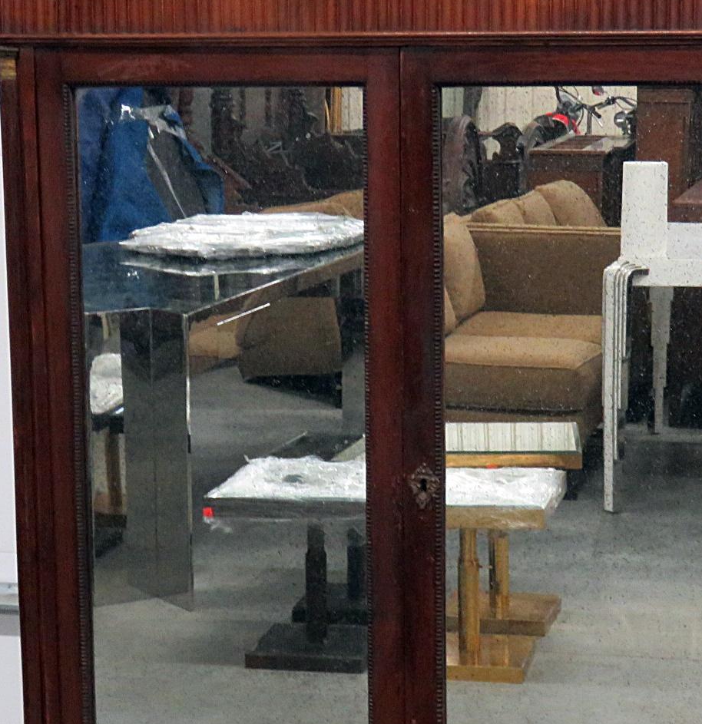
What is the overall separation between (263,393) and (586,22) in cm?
62

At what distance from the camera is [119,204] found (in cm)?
218

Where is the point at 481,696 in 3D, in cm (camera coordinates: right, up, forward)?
(17, -43, 214)

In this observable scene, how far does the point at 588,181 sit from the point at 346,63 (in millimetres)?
332

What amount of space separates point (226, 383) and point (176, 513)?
19 cm

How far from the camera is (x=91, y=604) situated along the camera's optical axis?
88.2 inches

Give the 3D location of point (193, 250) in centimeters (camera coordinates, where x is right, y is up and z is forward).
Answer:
(-20, 14, 217)

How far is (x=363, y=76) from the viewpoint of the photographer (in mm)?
2056

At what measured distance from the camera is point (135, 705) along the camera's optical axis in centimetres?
225

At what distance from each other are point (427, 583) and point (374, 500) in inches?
5.0

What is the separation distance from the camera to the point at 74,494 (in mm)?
2219

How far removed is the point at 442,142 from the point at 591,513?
1.64 ft

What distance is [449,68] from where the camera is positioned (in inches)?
79.8

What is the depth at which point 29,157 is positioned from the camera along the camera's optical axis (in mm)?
2162

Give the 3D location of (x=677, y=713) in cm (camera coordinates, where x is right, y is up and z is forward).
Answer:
(42, -45, 209)

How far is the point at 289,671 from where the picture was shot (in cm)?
219

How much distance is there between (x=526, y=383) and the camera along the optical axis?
2077 mm

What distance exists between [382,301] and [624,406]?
1.08 ft
